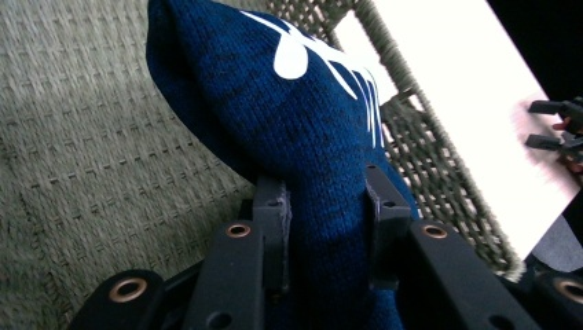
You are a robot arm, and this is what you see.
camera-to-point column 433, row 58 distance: 45.7 centimeters
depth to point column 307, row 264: 8.4 centimeters
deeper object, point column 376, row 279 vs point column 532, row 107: point column 532, row 107
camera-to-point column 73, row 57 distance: 23.0 centimeters
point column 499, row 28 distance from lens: 59.6 centimeters
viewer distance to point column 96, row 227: 20.0 centimeters
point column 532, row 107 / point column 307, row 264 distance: 62.6 centimeters
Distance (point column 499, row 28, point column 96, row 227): 75.0 centimeters
